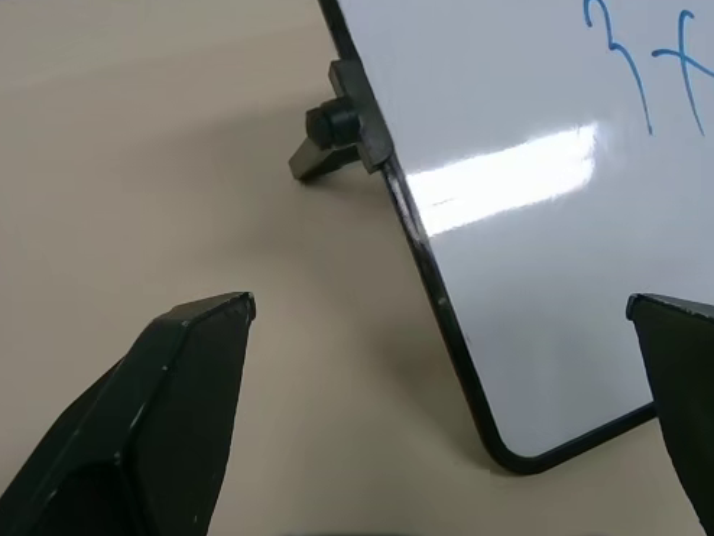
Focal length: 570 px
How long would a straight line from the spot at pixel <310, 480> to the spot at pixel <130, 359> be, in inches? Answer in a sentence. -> The estimated distance from the spot at pixel <130, 359> to the spot at pixel <310, 480> is 4.1 in.
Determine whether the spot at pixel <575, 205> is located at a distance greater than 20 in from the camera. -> no
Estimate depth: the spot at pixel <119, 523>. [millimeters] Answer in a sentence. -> The camera is separated from the spot at pixel <119, 523> by 64 mm.
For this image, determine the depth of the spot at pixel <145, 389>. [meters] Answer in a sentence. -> From the viewpoint of this photo, the spot at pixel <145, 389> is 0.068 m away.
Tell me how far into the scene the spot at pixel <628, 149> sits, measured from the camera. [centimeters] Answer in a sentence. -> Along the camera's viewing axis, the spot at pixel <628, 149> is 17.7 cm out.
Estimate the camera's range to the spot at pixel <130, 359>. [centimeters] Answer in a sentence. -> Seen from the camera, the spot at pixel <130, 359> lies at a depth of 7.3 cm.
